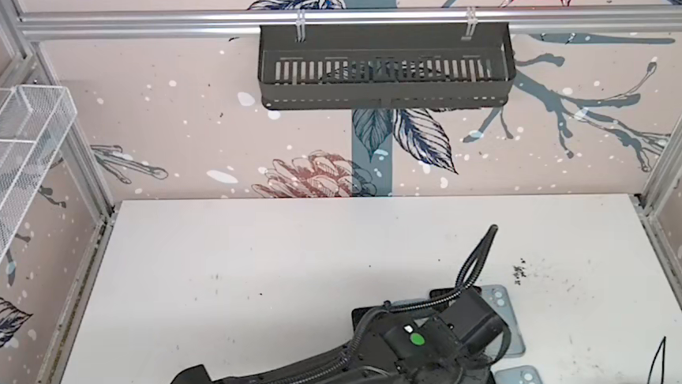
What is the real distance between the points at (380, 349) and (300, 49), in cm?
59.5
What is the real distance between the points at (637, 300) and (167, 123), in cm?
97.5
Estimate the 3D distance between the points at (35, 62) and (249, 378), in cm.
80.1
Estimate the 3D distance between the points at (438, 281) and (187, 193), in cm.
59.9
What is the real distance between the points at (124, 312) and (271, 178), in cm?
41.5
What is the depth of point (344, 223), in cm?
122.9
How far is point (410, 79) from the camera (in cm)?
108.9
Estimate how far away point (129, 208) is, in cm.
124.8
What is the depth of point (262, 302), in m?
1.09
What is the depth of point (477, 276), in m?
0.66
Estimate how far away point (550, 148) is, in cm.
121.0
